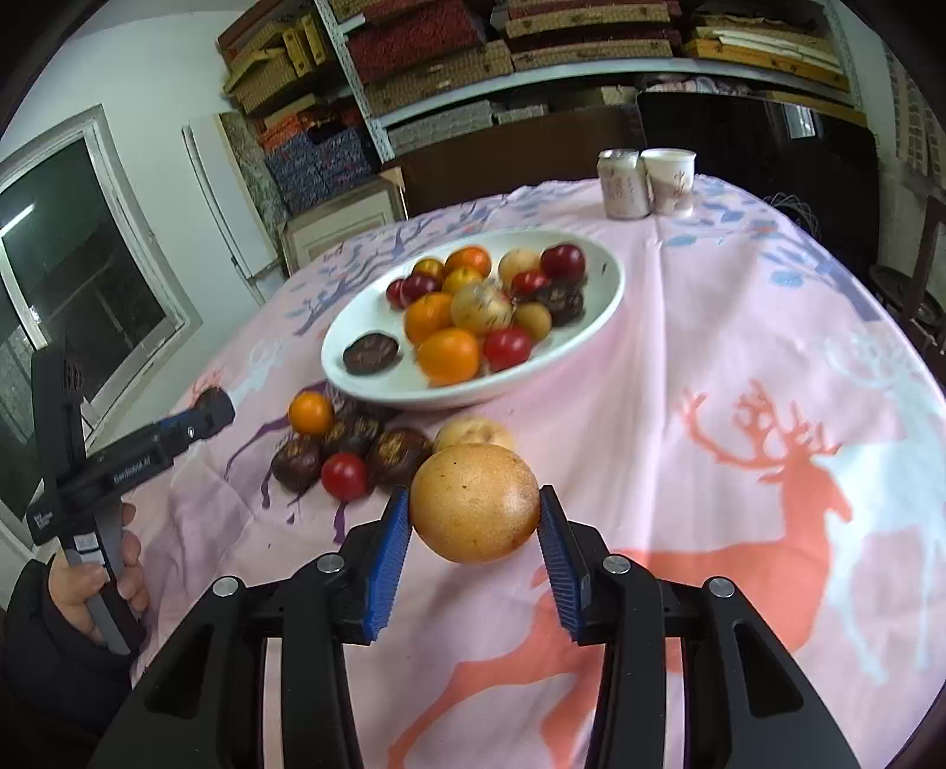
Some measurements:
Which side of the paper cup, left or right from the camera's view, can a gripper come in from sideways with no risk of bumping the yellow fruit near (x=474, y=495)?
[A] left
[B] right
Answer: B
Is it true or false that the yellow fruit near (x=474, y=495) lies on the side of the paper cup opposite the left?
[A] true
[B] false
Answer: B
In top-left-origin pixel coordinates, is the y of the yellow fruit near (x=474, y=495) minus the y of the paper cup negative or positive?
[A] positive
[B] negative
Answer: A
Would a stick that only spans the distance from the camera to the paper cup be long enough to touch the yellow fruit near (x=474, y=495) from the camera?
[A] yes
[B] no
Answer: A
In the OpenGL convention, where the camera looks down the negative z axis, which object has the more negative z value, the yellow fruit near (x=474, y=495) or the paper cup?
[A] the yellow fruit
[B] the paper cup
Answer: B
